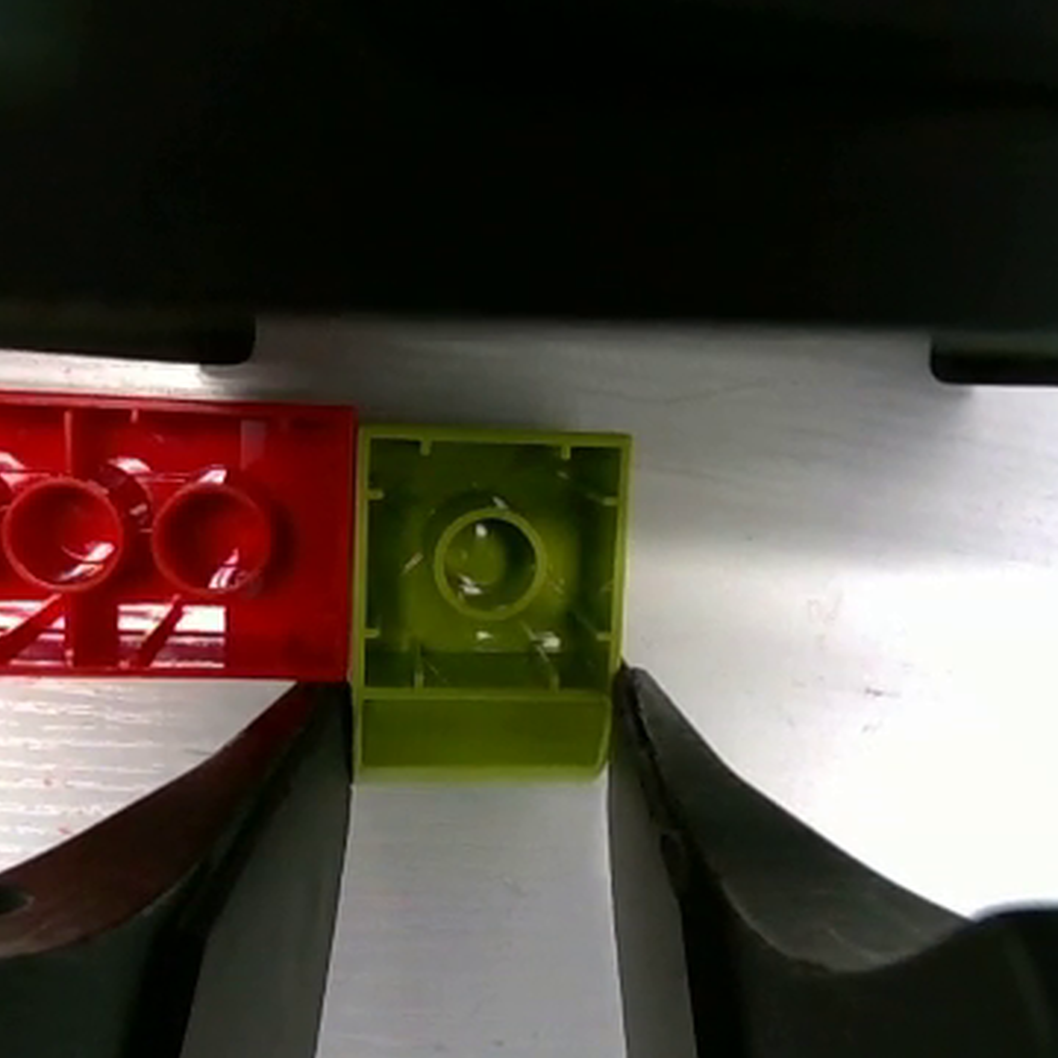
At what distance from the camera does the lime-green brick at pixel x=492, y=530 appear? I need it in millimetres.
Around 141 millimeters.
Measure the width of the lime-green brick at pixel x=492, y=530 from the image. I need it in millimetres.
Around 32 millimeters.
